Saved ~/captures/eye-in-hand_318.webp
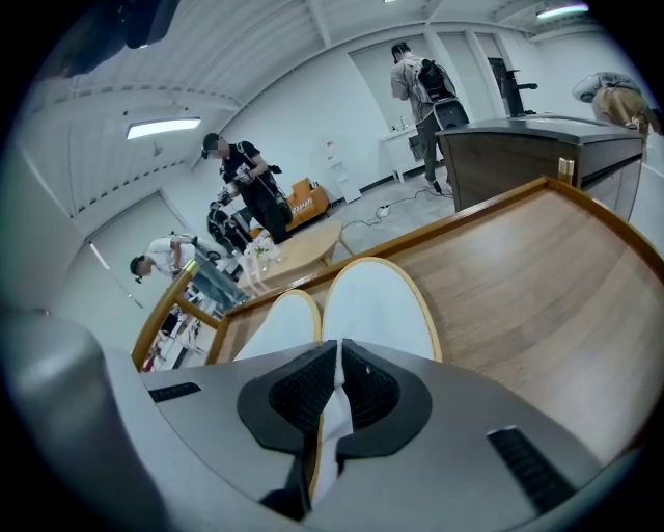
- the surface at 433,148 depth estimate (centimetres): 129
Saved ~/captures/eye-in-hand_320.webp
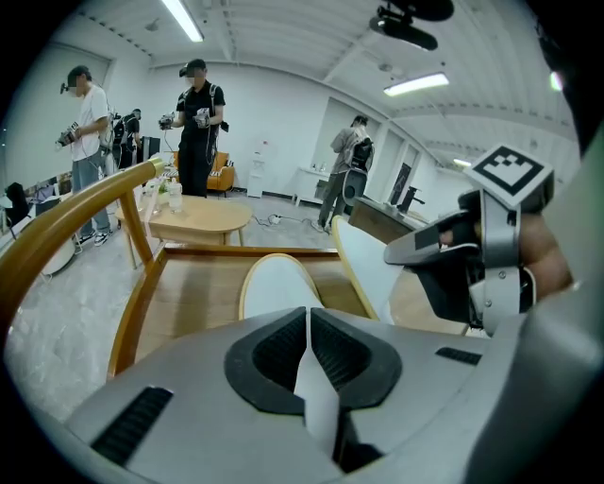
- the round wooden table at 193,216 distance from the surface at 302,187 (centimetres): 234
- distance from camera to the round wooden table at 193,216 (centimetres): 71
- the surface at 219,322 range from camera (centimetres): 14
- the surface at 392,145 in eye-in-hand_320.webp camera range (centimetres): 321
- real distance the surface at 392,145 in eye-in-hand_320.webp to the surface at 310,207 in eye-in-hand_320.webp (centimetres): 306
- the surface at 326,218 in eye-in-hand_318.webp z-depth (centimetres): 271
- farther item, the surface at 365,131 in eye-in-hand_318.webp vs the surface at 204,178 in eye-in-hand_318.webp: surface at 204,178 in eye-in-hand_318.webp
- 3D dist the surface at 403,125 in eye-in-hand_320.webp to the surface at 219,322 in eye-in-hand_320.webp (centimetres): 479
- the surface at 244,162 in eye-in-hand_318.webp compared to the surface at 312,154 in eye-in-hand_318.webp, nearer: surface at 244,162 in eye-in-hand_318.webp
